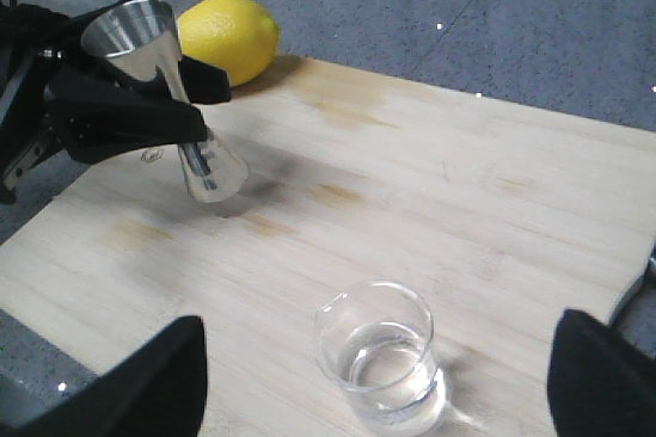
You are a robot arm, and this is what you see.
Exercise: find the lateral displacement from the fingertips to the lemon. Left by 4.3 in
What's the approach distance from the fingertips to the lemon? Around 13.2 in
Give the up/down error between the gripper's forward axis and the lemon, measured in the wrist camera view. Up by 1.3 in
